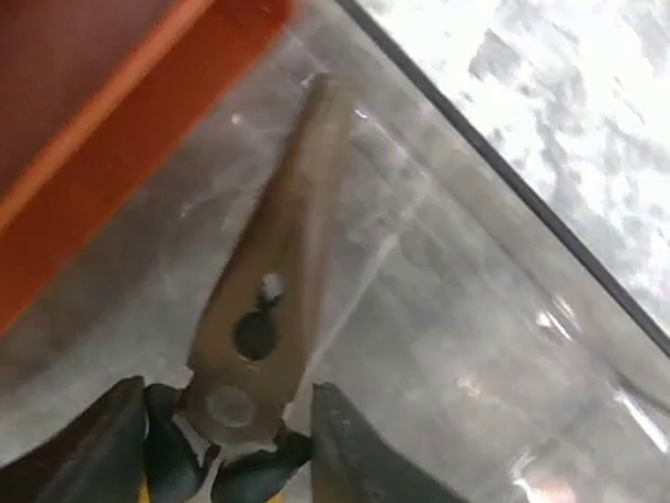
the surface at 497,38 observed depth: 177 mm
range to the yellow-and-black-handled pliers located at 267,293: 133 mm
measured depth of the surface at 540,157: 180 mm
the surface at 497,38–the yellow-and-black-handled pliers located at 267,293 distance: 87 mm
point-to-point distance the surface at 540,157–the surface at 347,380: 70 mm
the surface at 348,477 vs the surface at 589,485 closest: the surface at 348,477
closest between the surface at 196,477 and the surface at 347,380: the surface at 196,477
